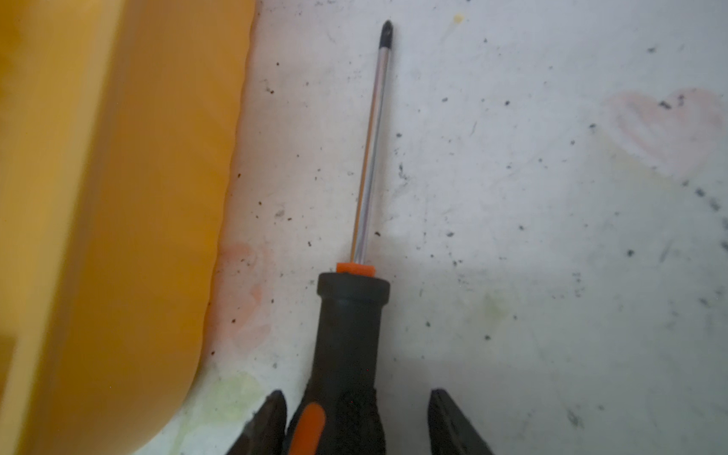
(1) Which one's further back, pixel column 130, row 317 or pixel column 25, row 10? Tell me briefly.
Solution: Probably pixel column 25, row 10.
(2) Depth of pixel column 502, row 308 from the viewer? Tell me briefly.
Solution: Its depth is about 4.0 inches.
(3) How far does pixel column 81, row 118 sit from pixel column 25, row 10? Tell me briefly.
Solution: It's about 7.1 inches.
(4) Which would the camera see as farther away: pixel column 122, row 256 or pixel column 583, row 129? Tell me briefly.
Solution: Farther: pixel column 583, row 129
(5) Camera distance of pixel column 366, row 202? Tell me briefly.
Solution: 4.3 inches, roughly.
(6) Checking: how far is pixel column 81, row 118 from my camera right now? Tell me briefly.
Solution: The depth is 2.4 inches.
